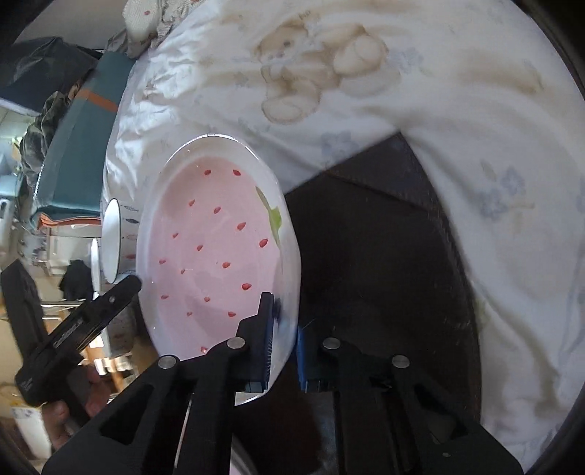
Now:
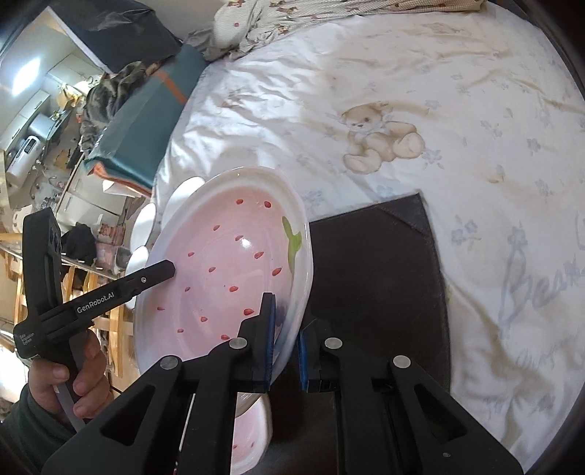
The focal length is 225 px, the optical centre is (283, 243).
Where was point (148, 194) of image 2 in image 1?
[98, 222]
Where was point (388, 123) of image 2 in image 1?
[318, 36]
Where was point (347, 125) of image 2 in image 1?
[262, 61]
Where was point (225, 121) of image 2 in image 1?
[142, 116]
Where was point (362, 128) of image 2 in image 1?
[284, 57]
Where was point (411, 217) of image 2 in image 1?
[396, 181]
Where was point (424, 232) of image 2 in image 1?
[426, 206]
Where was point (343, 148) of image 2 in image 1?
[260, 95]
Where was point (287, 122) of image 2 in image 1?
[197, 90]
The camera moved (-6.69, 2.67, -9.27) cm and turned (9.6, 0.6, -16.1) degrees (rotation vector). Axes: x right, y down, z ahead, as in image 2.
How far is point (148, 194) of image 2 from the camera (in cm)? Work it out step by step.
Match in image 1: (98, 222)
Lens distortion: too large to triangulate
Depth: about 52.1 cm
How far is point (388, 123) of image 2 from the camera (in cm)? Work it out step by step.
Match in image 1: (318, 36)
Lens distortion: too large to triangulate
Depth: about 23.3 cm
